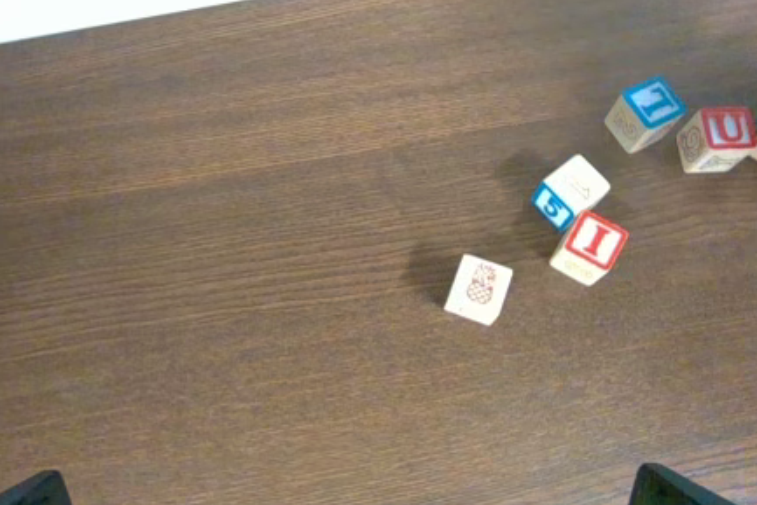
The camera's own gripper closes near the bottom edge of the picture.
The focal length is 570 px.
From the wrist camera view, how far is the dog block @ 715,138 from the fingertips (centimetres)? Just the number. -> 37
